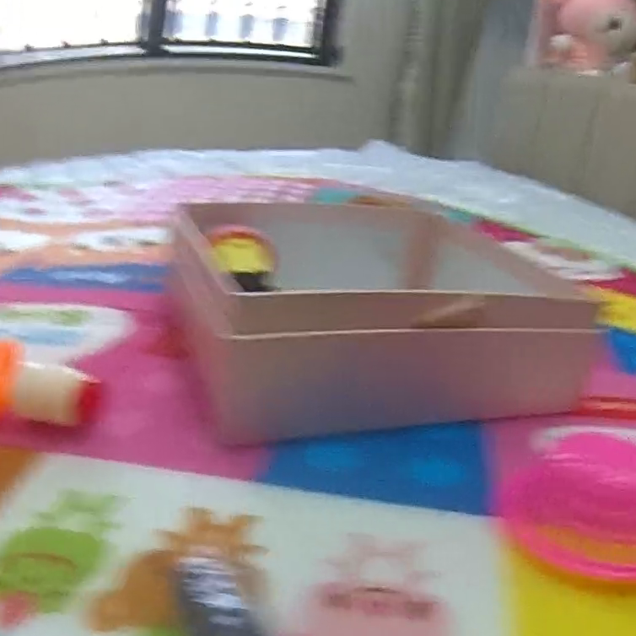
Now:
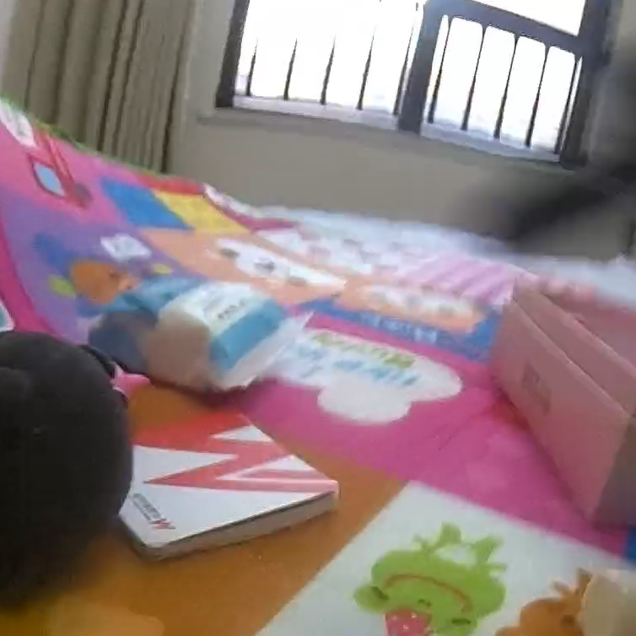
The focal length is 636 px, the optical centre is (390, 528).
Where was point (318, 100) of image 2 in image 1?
[61, 45]
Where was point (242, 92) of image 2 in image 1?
out of view
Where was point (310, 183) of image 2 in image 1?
[59, 129]
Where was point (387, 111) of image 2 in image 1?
[132, 40]
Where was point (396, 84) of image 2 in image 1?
[138, 11]
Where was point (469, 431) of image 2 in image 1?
[124, 378]
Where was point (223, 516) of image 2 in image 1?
out of view
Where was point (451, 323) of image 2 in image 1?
[148, 255]
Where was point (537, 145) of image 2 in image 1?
[290, 42]
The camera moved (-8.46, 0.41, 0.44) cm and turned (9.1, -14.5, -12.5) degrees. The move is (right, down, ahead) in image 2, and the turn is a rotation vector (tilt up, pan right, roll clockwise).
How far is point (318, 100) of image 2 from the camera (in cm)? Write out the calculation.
In image 1: (61, 45)
Lens distortion: too large to triangulate
Estimated depth ≈ 180.6 cm
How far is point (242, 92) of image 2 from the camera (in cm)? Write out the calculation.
In image 1: out of view, so can't triangulate
Estimated depth ≈ 172.8 cm
